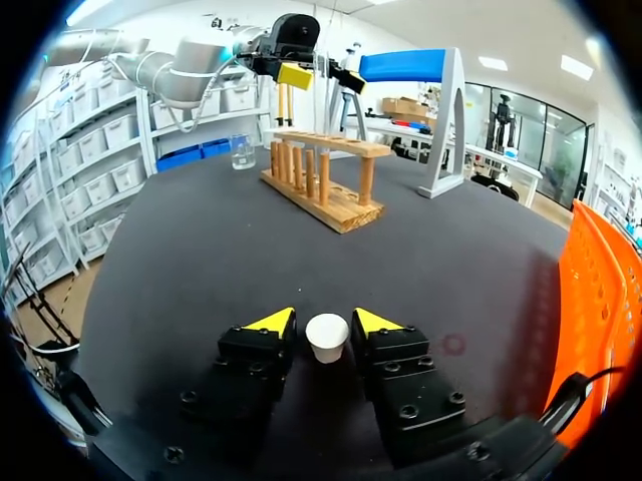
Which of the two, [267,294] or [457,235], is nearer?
[267,294]

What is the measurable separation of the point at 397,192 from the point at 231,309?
0.930ft

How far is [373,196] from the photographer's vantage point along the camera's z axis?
30.1 cm

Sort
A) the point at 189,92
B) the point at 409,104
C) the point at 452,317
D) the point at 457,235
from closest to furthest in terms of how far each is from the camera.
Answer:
1. the point at 452,317
2. the point at 457,235
3. the point at 189,92
4. the point at 409,104

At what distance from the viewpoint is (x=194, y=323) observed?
119mm

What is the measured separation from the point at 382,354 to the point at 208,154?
1.876 metres

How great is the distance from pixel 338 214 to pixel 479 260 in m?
0.159

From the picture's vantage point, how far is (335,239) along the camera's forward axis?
208 mm

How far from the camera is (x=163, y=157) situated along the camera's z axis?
58.86 inches

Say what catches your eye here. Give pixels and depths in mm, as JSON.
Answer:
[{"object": "white stopper", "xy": [328, 338], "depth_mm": 86}]

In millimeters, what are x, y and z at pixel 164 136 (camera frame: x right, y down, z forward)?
(-1678, -1014, 1546)

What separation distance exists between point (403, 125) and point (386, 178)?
6.734 feet

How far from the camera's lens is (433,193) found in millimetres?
302

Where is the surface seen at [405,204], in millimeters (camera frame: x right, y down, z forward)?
(112, -41, 279)

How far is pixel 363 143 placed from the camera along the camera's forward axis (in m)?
0.213

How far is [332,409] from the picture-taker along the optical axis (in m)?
0.079

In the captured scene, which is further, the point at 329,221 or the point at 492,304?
the point at 329,221

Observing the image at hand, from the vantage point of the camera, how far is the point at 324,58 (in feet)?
0.658
